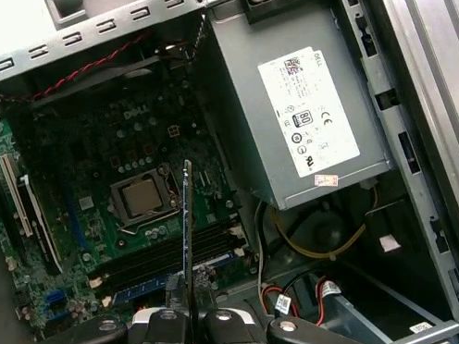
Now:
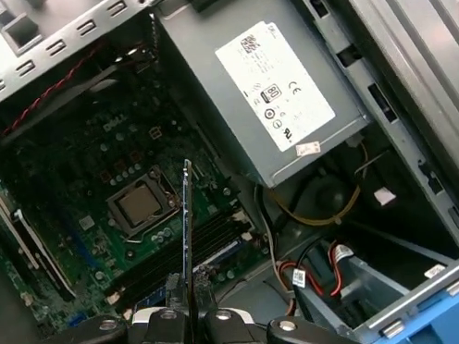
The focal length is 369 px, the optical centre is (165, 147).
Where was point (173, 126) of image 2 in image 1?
[192, 128]
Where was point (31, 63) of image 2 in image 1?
[79, 35]
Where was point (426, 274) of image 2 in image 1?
[411, 328]
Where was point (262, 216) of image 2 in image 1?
[258, 236]
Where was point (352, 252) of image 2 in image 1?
[339, 291]
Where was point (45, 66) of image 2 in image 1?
[92, 41]
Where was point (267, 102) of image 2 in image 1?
[297, 126]
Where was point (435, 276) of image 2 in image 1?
[420, 332]
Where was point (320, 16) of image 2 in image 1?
[368, 54]
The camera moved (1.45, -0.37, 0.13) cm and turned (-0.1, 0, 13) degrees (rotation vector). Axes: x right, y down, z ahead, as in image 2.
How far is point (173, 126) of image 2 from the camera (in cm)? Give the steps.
In image 1: (192, 128)
Lens distortion: small
Without the rotation = (192, 128) rotated by (0.1, 0, -13) degrees = (187, 122)
Disparity in x = 187 - 173 = 14 px
Pixels from centre = 187 - 165 = 22 px
Depth = (focal length * move right - pixels from centre * move ahead) / disparity = (369 * 1.45 - 22 * 0.13) / 14 = (535.05 - 2.86) / 14 = 532.19 / 14 = 38.0 cm
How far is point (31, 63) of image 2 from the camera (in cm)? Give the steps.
In image 1: (79, 35)
Lens distortion: small
Without the rotation = (79, 35) rotated by (0.1, 0, -13) degrees = (56, 57)
Disparity in x = 56 - 31 = 25 px
Pixels from centre = 56 - 165 = -109 px
Depth = (focal length * move right - pixels from centre * move ahead) / disparity = (369 * 1.45 - (-109) * 0.13) / 25 = (535.05 - (-14.17)) / 25 = 549.22 / 25 = 22.0 cm
